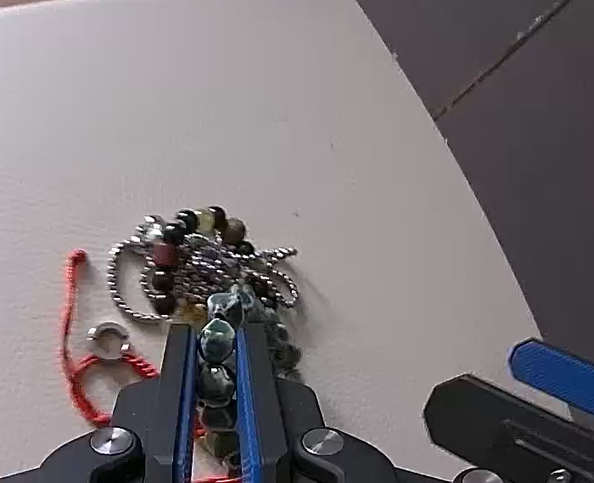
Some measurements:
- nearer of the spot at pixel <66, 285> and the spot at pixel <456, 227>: The spot at pixel <66, 285>.
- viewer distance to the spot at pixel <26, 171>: 160 millimeters.
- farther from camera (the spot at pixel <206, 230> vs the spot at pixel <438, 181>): The spot at pixel <438, 181>.
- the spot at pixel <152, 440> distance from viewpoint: 80 millimeters.
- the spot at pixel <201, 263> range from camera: 163 millimeters.
